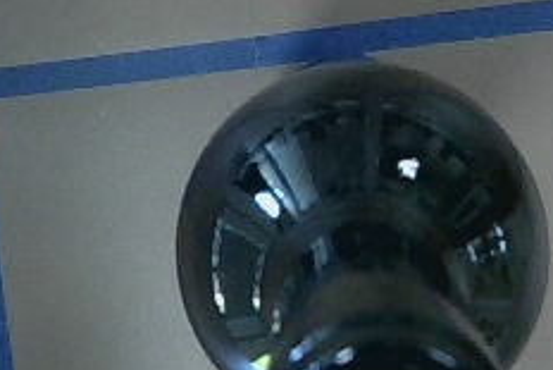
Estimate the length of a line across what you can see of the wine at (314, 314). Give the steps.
True span ≈ 6.5 cm
Edge pixels: (182, 294), (522, 346)
Apparent span = √((522 − 182)² + (346 − 294)²) = 344 px
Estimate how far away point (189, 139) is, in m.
0.363
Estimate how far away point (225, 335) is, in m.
0.203
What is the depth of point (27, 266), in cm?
36.9
